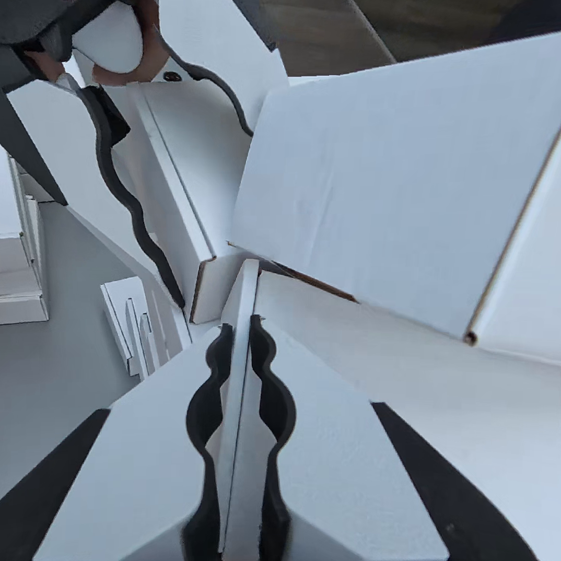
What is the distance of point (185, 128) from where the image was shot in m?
0.205

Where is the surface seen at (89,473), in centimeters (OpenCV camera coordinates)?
(-3.6, 3.6, 7.0)

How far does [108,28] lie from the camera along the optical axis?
176mm

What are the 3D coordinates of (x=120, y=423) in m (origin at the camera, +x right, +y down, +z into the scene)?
(-0.034, 0.031, 0.083)

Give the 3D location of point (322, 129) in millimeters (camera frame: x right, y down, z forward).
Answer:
(11, -40, 132)

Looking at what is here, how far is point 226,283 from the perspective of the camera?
0.181 metres

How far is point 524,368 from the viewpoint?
6.48 inches

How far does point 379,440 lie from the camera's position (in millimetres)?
83

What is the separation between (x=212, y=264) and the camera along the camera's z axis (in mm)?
168

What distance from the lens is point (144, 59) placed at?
0.660 feet

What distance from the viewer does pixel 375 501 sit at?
6.8cm

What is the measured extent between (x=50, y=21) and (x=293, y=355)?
13.5 cm

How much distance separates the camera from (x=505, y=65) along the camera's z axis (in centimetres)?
9.6
